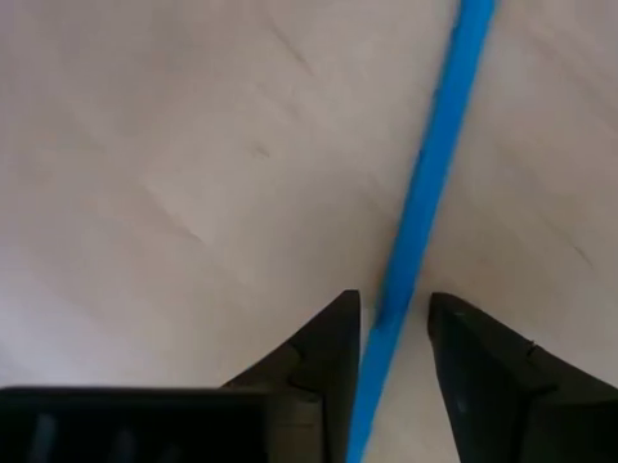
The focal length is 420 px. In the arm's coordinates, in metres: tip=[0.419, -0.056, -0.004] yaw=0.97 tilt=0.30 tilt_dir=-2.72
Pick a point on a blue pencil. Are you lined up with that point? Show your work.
Blue pencil: at (468, 25)
Where the gripper would land: (400, 308)
Error right in the picture ≈ 0.015 m
Error up in the picture ≈ 0.067 m
Picture right, in the arm's axes = (cos(yaw), sin(yaw)) = (cos(0.97), sin(0.97)) = (0.565, 0.825)
Picture up, in the arm's axes = (-sin(yaw), cos(yaw)) = (-0.825, 0.565)
Move = error right × picture right + error up × picture up = 0.015 × (0.565, 0.825) + 0.067 × (-0.825, 0.565) = (-0.047, 0.050) m
Target = tip + move = (0.419, -0.056) + (-0.047, 0.050) = (0.372, -0.006) m
Distance to move = √((-0.047)² + 0.050²) = 0.069 m
Lined up (within 0.02 m)? 0.069 ≥ 0.02, so no
